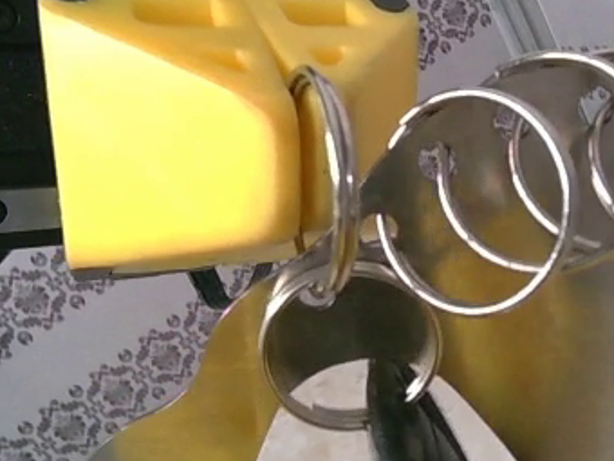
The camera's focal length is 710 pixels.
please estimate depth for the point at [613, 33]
27.4in.

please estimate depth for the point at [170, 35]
3.4in.

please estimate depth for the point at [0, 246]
6.1in.

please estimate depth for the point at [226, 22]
3.6in.

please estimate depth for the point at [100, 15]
3.4in.

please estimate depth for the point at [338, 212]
3.1in.

